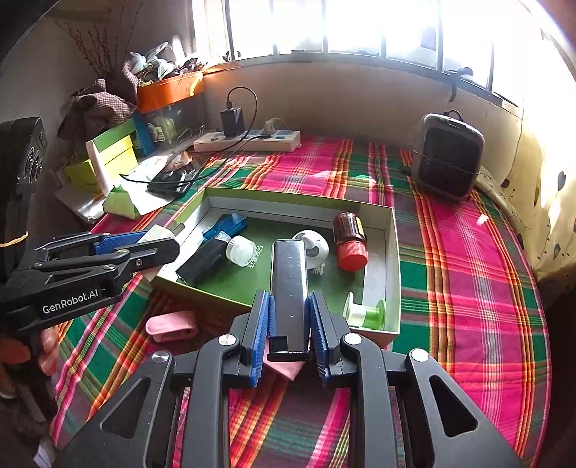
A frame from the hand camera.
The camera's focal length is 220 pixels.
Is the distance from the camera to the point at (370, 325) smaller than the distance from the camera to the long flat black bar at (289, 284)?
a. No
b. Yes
a.

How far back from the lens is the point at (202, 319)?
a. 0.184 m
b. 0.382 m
a.

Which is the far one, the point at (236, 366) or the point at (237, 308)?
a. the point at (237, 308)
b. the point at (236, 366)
a.

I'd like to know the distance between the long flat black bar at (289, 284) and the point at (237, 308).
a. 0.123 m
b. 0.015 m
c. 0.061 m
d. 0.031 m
c.

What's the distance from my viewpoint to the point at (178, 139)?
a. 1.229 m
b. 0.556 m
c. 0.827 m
b.

